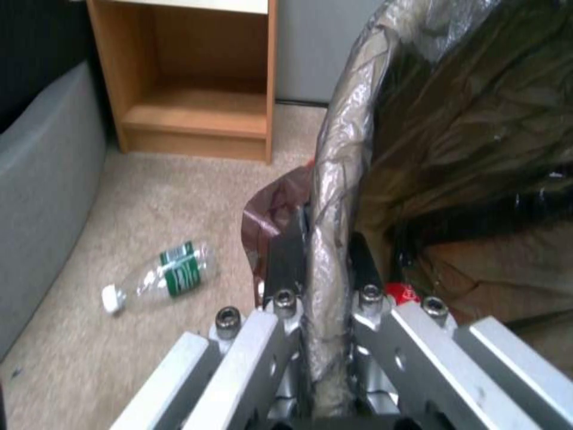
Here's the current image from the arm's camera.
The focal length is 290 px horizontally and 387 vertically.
Prompt: Is point (197,261) more remote from the camera than point (485,103)? Answer yes or no.
Response: Yes

Prompt: Point (225,23) nearer to the lens than point (404,355)? Answer yes or no.
Response: No

Prompt: Any idea how far point (422,128) is from point (543,146)?
Response: 0.067 meters

Prompt: How far is point (225,23) located from point (197,261)?
Response: 0.639 meters

Prompt: I'd like the distance from the camera to point (543,146).
Response: 0.158 meters

Prompt: Using depth, how far is point (515,132) from point (404,355)?
Response: 0.128 meters

Prompt: does point (515,132) sit further than 0.24 meters away from the lens
Answer yes or no.
Response: No

